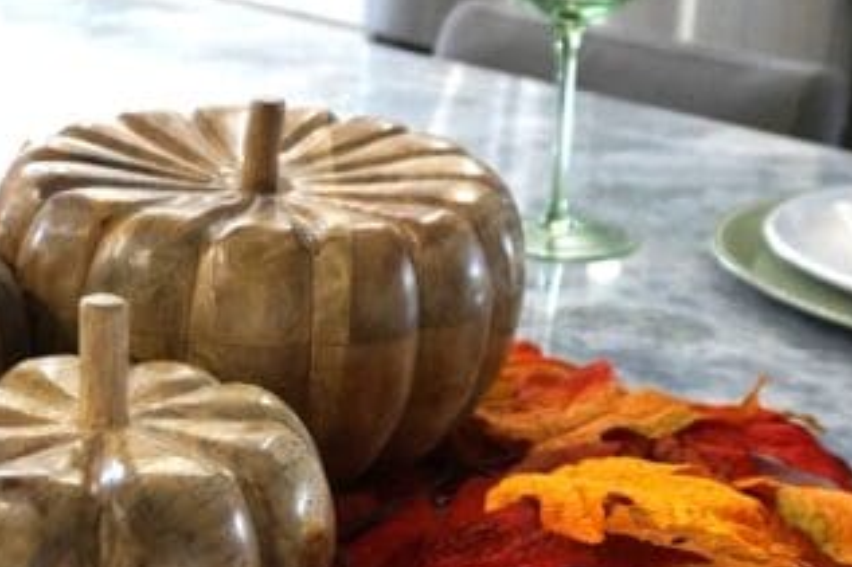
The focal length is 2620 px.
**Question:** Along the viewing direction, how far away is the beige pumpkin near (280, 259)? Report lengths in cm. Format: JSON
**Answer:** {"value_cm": 90.3}

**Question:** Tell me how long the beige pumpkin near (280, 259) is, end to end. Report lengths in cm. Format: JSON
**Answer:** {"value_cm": 18.6}

